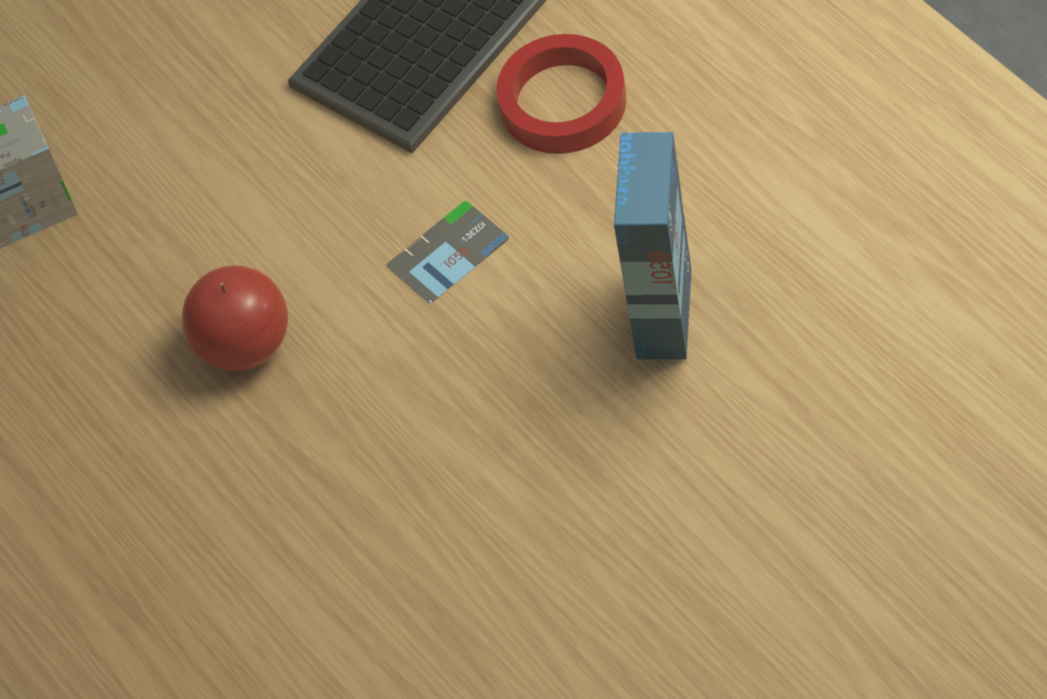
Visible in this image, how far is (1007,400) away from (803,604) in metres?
0.23

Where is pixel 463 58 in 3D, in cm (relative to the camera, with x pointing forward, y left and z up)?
(231.5, 4.9, 23.8)

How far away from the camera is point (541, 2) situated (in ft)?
7.71

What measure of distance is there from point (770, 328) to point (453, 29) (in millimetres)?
390

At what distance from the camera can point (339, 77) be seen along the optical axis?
2321 mm

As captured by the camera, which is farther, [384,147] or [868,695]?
[384,147]

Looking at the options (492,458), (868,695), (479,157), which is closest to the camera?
(868,695)

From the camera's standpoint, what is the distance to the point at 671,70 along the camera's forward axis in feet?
7.56

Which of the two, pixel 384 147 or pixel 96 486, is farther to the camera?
pixel 384 147

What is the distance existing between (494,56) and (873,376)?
437 mm

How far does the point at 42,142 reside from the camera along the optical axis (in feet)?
7.30

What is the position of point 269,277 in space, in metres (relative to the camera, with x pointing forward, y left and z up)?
(2.180, 0.196, 0.055)

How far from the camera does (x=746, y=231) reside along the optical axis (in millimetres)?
2209

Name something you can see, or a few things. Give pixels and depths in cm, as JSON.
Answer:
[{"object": "card", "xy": [447, 251], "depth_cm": 223.3}, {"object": "box", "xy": [653, 245], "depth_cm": 202.5}]

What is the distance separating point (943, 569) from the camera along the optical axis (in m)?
2.03

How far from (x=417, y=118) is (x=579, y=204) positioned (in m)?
0.15

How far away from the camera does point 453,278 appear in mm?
2219

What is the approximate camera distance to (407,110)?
229.4 centimetres
